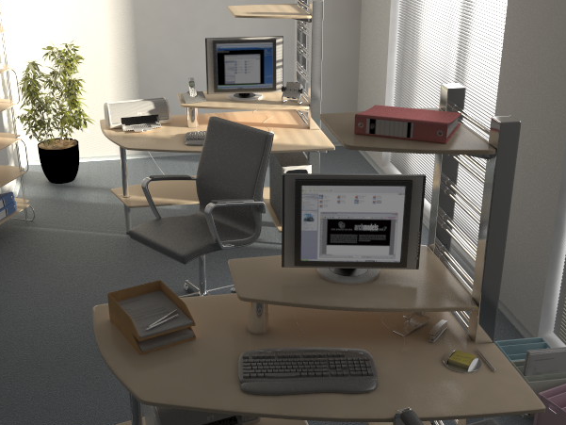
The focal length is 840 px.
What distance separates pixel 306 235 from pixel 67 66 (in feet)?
13.3

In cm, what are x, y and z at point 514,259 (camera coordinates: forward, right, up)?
(468, 128, -26)

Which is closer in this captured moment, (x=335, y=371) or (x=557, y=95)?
(x=335, y=371)

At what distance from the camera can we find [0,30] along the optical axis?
5.51m

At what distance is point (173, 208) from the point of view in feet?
20.6

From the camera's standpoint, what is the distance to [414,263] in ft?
10.5

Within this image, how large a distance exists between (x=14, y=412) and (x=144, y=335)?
1282mm

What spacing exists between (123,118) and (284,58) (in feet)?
6.85

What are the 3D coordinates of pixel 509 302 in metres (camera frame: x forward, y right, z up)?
(4.77, 1.28, -0.51)

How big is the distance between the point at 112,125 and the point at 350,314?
2.90m

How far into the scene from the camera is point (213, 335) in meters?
3.12

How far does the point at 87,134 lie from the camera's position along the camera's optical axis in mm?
7246

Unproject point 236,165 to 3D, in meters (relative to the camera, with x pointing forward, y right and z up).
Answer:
(4.58, -0.25, 0.26)

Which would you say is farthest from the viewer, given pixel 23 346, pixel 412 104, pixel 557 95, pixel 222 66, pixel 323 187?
pixel 412 104

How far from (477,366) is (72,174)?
460 centimetres

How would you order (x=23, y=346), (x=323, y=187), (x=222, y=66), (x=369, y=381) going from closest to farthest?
1. (x=369, y=381)
2. (x=323, y=187)
3. (x=23, y=346)
4. (x=222, y=66)

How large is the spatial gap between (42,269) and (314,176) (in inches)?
111

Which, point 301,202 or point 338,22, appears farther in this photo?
point 338,22

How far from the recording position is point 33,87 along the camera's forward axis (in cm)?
641

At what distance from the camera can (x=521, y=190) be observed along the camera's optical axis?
14.9 feet

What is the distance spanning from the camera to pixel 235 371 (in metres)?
2.89

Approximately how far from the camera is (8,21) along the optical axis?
6.78m

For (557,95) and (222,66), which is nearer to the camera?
(557,95)
